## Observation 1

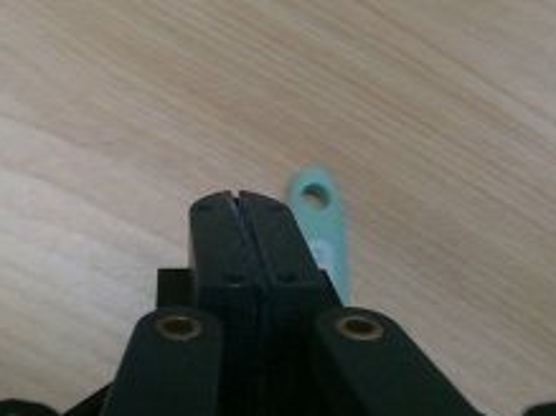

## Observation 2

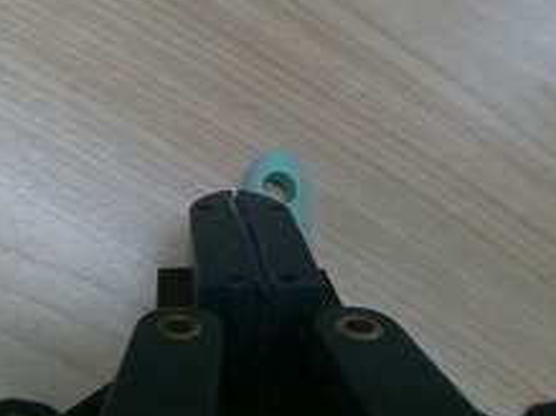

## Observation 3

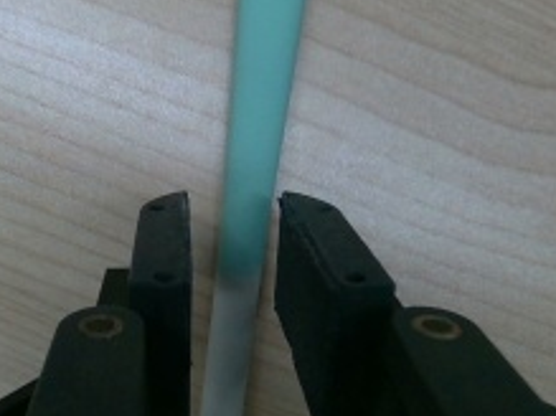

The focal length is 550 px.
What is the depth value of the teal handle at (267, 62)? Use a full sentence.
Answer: In camera coordinates, the teal handle at (267, 62) has a depth of 11.7 centimeters.
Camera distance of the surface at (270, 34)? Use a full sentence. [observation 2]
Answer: Along the camera's viewing axis, the surface at (270, 34) is 13.8 centimeters out.
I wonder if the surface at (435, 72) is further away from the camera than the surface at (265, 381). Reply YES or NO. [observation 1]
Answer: YES.
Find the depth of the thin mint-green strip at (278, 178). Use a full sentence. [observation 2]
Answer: The thin mint-green strip at (278, 178) lies at roughly 12.8 centimeters from the camera.
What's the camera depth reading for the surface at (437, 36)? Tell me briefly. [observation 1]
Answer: The depth of the surface at (437, 36) is 18.1 centimeters.
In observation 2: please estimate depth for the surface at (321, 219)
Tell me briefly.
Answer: The surface at (321, 219) sits 12.9 centimeters from the camera.
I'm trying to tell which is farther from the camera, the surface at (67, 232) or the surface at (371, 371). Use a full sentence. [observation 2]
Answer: Depth comparison of the surface at (67, 232) and the surface at (371, 371): the farther is the surface at (67, 232).
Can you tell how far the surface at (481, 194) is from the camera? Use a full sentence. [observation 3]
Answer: Looking through the camera, the surface at (481, 194) is about 13.0 centimeters away.
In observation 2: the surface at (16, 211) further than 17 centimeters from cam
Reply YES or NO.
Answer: NO.
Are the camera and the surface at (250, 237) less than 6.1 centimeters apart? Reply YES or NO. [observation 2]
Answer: NO.
